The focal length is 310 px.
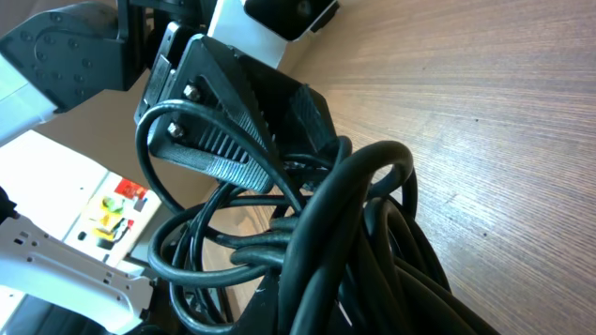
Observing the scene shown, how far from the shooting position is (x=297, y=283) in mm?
64

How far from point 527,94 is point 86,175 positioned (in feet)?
8.316

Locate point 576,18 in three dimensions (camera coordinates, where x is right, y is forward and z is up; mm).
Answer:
(304, 333, 163)

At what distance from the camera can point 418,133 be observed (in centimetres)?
42.1

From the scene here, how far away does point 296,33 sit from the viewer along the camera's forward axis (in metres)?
0.179

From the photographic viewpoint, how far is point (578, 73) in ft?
0.991

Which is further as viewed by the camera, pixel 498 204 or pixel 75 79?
pixel 498 204

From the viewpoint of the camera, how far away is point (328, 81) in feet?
2.362

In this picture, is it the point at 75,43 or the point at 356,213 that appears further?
the point at 75,43

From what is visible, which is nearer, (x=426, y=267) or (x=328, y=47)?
(x=426, y=267)

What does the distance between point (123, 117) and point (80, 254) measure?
57.0 centimetres

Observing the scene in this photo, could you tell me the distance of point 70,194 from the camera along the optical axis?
83.98 inches

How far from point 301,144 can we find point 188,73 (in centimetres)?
8.0

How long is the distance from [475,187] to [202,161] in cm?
29.5

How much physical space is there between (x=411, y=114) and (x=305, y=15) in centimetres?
32.3

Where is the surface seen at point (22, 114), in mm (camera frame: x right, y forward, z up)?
(-217, 235, 41)

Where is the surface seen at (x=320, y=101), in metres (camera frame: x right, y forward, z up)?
(0.015, 0.198, 0.043)

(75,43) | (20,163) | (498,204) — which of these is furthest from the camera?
(20,163)

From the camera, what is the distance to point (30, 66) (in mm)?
215

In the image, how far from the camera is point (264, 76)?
0.182 meters

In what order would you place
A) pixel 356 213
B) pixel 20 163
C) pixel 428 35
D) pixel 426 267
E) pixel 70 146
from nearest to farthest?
pixel 356 213 < pixel 426 267 < pixel 428 35 < pixel 70 146 < pixel 20 163

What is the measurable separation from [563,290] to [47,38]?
417 millimetres

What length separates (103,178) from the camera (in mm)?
2188
